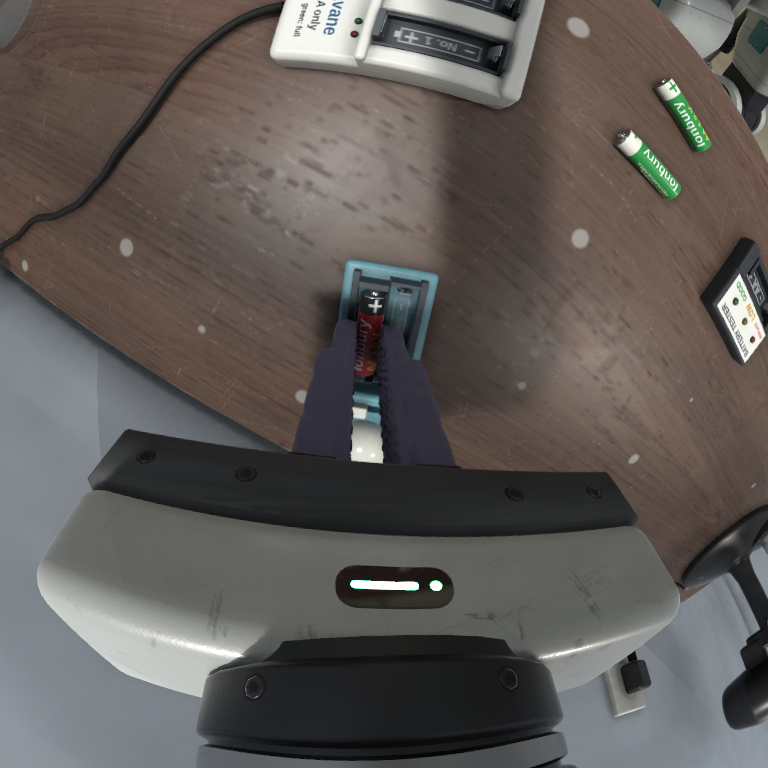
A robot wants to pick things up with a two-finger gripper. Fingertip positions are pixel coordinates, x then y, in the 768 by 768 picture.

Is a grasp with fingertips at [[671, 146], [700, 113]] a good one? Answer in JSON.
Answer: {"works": true}

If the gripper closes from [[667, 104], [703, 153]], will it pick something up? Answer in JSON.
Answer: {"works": false, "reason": "finger_hits_object"}

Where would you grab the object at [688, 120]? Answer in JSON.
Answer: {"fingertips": [[655, 133], [701, 105]]}

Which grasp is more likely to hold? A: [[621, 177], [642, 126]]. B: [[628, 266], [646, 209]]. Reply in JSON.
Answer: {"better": "A", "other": "misses"}

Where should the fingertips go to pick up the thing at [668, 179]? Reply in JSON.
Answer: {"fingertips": [[629, 185], [656, 145]]}

